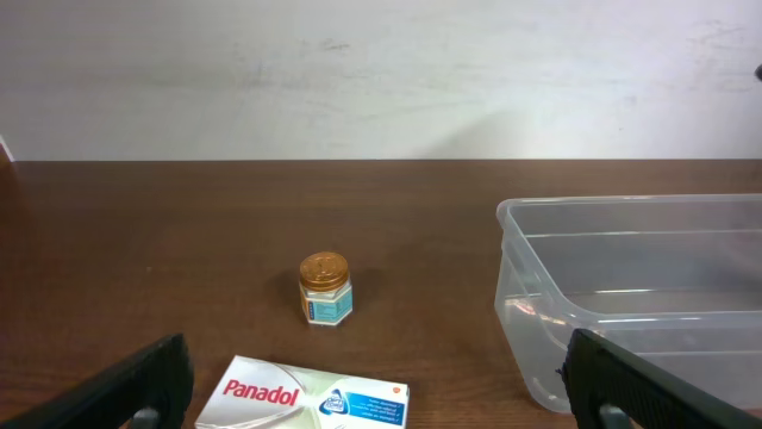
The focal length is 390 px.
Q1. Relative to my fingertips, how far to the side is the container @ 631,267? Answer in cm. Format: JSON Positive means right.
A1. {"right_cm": 22.9}

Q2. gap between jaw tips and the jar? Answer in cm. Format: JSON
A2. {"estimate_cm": 21.9}

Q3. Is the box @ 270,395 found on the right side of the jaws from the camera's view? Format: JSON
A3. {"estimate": false}

